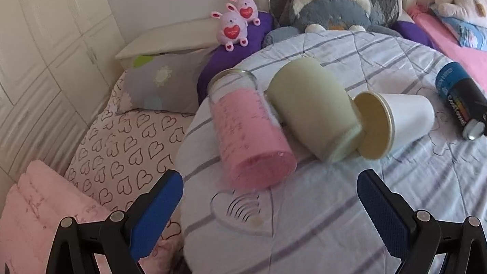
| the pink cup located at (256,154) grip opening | 57 mm |
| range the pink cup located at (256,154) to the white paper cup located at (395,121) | 131 mm |
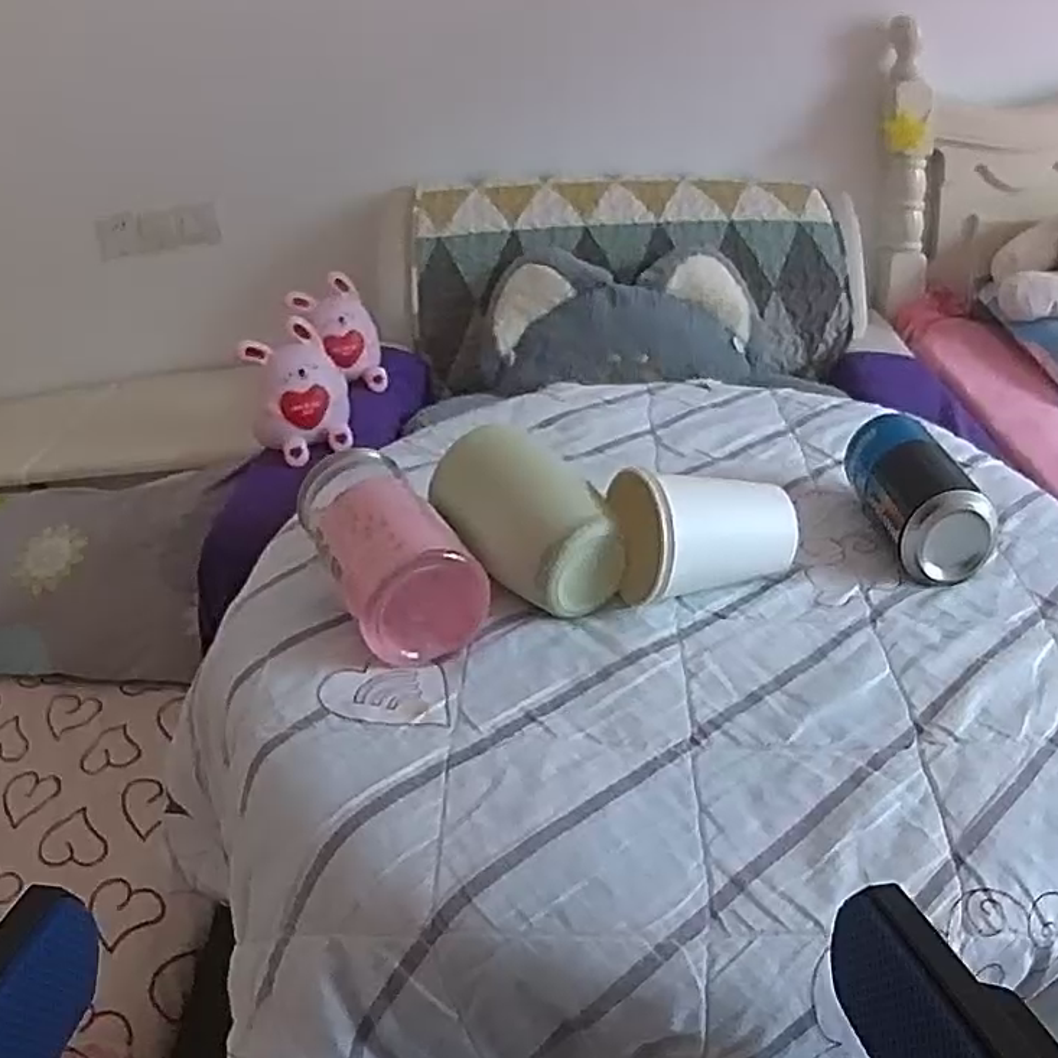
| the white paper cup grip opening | 58 mm |
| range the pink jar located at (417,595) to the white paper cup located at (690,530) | 141 mm |
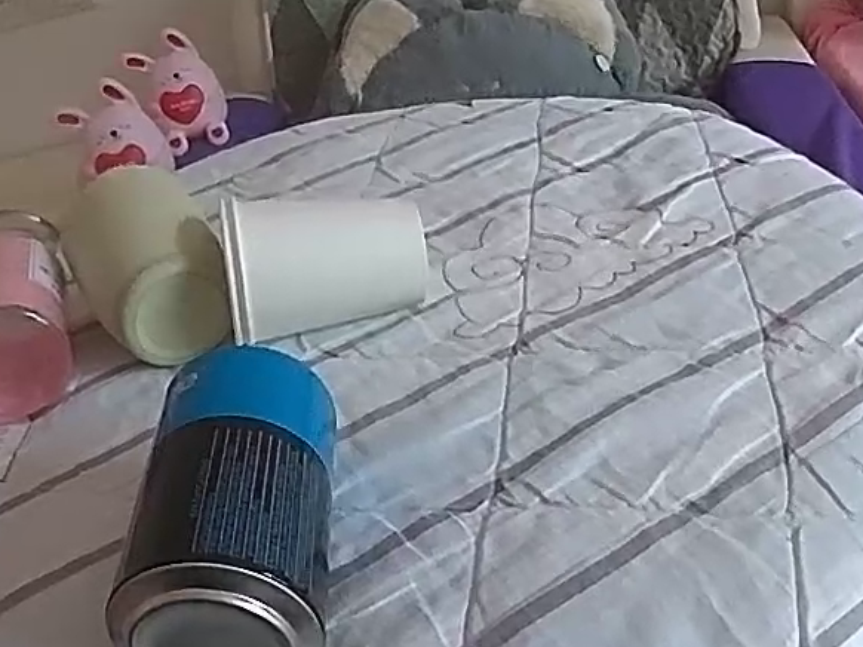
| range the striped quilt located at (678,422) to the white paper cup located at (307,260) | 179 mm |
